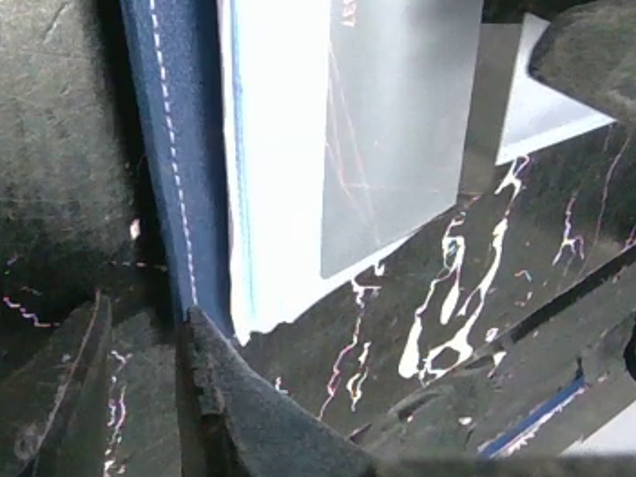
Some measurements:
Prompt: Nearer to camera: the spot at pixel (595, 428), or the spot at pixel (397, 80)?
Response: The spot at pixel (397, 80)

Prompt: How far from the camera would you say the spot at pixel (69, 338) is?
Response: ~12 centimetres

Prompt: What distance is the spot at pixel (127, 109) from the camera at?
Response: ~13 centimetres

